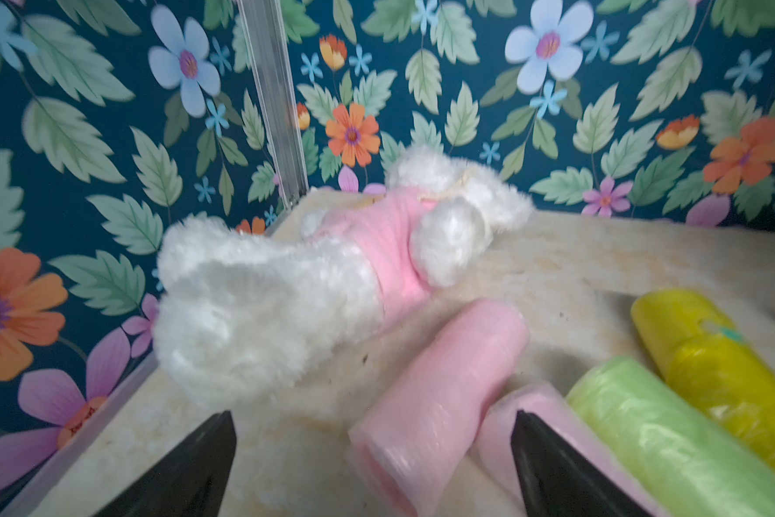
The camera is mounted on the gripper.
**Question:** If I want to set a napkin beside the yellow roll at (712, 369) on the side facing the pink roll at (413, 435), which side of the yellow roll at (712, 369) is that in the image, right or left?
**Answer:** left

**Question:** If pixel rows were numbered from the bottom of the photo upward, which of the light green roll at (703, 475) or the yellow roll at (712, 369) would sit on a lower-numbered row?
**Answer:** the light green roll

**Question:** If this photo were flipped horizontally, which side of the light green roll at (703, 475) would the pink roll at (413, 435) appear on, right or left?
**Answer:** right

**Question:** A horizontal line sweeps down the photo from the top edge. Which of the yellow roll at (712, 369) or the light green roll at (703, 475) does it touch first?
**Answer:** the yellow roll

